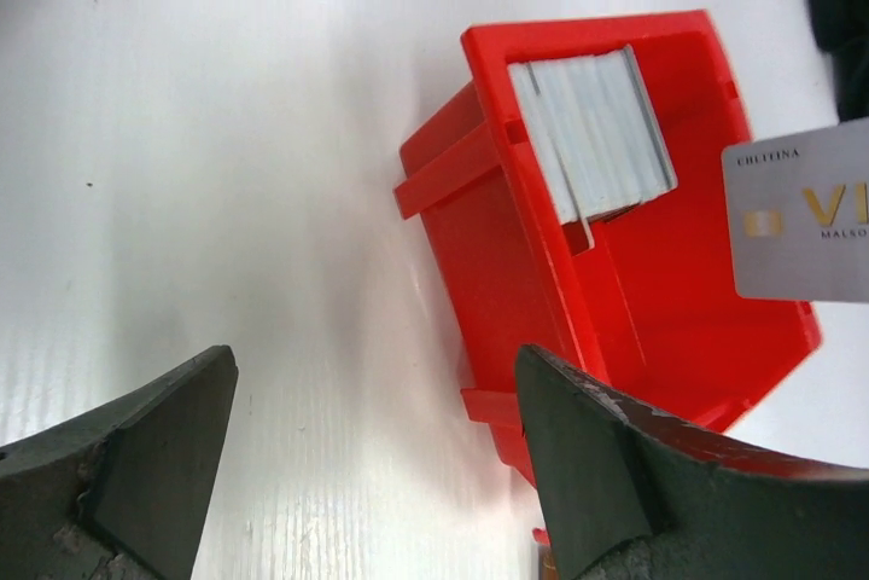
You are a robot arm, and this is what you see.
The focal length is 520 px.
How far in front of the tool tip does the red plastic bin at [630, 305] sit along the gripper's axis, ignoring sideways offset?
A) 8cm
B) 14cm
A
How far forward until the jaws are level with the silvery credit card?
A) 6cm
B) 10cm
A
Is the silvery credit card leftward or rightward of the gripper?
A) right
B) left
A
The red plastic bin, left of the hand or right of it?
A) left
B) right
B
